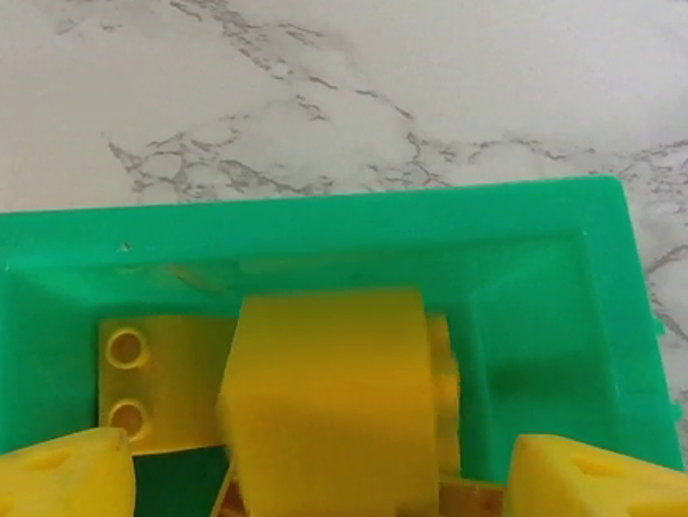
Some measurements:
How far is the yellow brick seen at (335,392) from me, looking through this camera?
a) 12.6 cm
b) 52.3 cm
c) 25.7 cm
a
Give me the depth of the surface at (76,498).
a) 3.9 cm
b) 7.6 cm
b
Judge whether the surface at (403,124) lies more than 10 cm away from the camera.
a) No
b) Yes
b
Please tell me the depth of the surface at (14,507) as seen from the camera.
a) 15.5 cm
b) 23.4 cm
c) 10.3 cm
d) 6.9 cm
d
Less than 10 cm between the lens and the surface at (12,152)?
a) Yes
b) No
b
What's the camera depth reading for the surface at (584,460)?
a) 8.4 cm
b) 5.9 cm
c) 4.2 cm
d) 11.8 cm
a
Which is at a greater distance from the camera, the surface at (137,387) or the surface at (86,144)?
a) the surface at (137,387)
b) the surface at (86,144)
b
